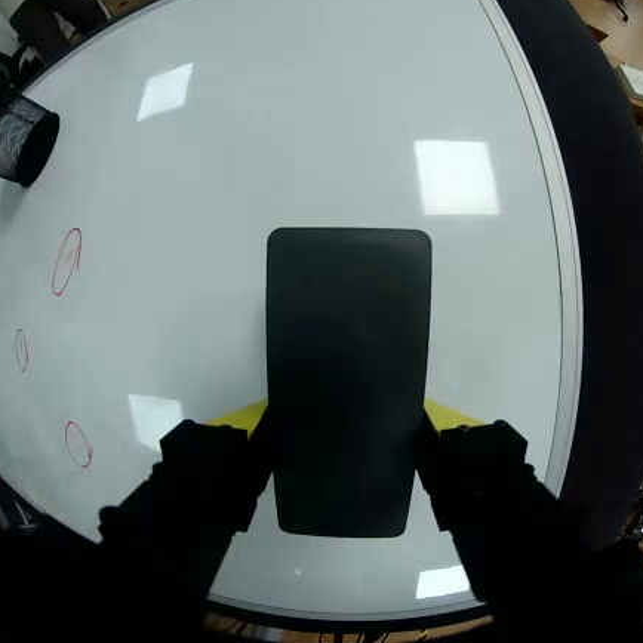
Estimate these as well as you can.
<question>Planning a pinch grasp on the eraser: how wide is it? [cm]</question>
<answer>4.7 centimeters</answer>
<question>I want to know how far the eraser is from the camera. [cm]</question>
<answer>8.8 centimeters</answer>
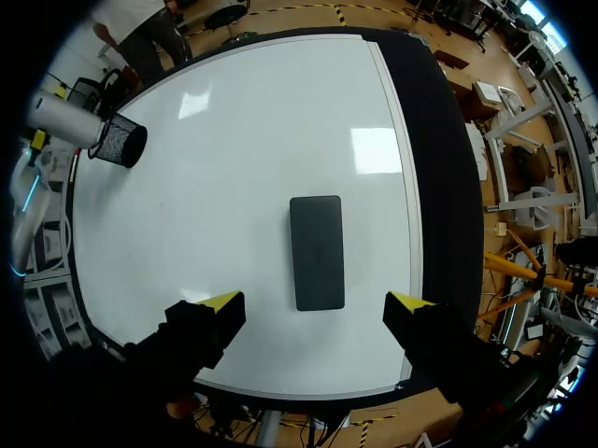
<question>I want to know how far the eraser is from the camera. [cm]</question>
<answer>17.7 centimeters</answer>
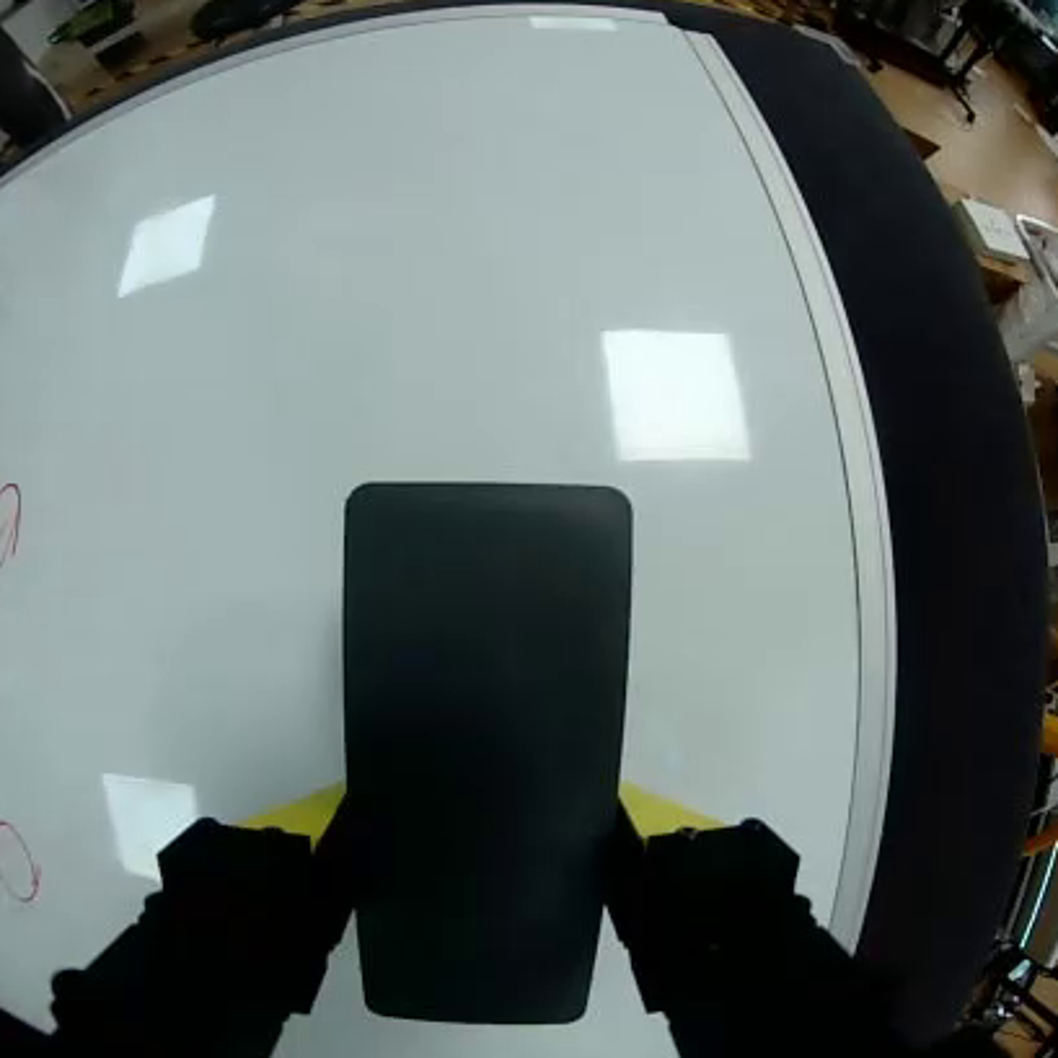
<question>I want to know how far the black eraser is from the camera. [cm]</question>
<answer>8.9 centimeters</answer>
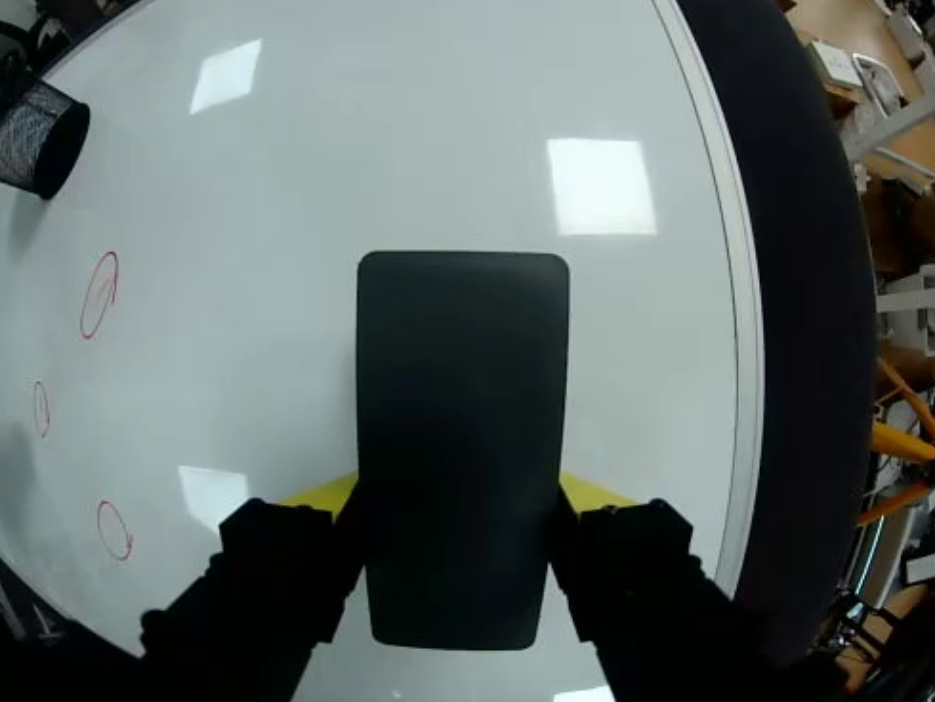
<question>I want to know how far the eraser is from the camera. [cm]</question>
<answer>8.8 centimeters</answer>
